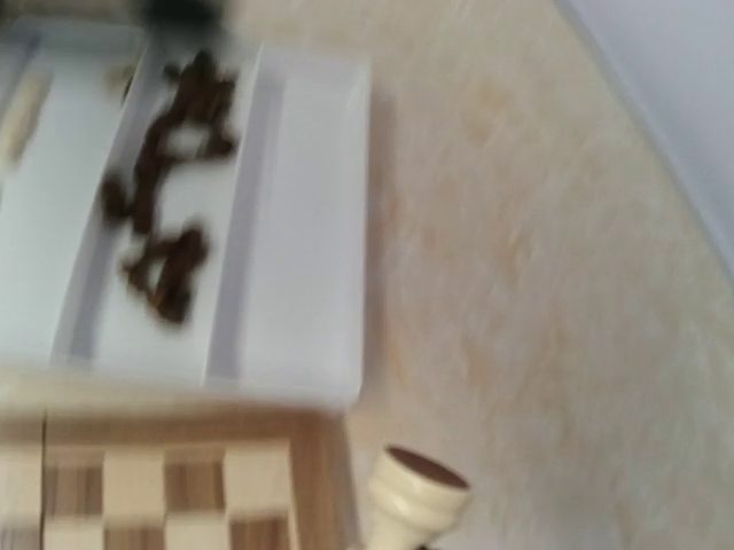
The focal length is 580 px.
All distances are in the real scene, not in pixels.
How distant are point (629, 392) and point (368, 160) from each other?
0.819 ft

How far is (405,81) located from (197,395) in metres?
0.309

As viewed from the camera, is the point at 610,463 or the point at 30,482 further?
the point at 610,463

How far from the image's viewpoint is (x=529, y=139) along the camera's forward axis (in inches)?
18.81

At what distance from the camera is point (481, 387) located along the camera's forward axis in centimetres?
36.0

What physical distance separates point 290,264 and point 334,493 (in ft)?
0.476

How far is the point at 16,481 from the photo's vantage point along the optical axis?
247 mm

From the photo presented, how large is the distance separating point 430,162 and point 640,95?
296 millimetres

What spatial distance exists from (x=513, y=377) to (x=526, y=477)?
0.064 metres

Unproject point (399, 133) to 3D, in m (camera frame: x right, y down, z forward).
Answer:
(0.029, -0.110, 0.443)

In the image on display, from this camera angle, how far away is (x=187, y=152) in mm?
377

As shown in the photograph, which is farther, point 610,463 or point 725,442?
point 725,442

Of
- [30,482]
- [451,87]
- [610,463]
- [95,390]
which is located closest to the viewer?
[30,482]

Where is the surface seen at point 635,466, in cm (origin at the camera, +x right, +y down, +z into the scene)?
(18.4, 12.8, 36.1)

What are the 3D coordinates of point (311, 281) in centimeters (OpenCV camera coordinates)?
(-3.1, 0.3, 36.3)

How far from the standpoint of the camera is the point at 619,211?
0.466 m

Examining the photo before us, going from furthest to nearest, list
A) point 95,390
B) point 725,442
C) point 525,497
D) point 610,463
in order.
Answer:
point 725,442 > point 610,463 > point 525,497 > point 95,390

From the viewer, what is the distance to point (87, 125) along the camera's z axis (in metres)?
0.375

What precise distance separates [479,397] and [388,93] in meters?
0.252

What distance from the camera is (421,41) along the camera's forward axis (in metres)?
0.505

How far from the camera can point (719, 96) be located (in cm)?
48.3

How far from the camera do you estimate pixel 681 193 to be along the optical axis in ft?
1.652
